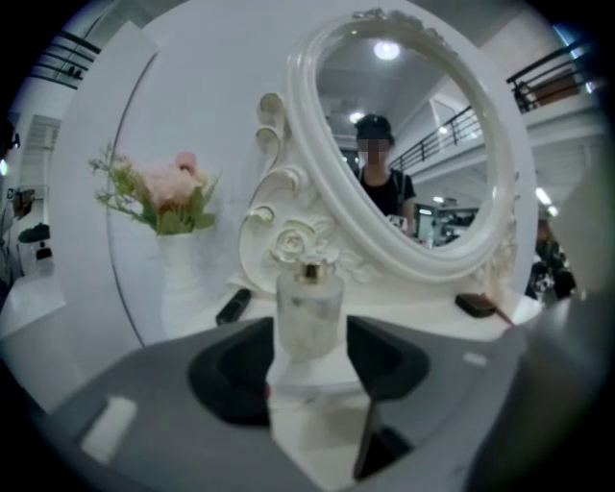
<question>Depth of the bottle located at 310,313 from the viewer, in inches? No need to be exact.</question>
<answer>approximately 4 inches</answer>
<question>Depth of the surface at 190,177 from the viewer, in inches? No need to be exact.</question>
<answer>approximately 6 inches</answer>
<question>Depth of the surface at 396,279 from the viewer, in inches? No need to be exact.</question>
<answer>approximately 8 inches</answer>
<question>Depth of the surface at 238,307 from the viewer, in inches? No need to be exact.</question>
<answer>approximately 7 inches</answer>
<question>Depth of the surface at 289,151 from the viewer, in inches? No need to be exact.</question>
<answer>approximately 7 inches</answer>
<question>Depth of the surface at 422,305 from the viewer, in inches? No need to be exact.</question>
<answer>approximately 8 inches</answer>
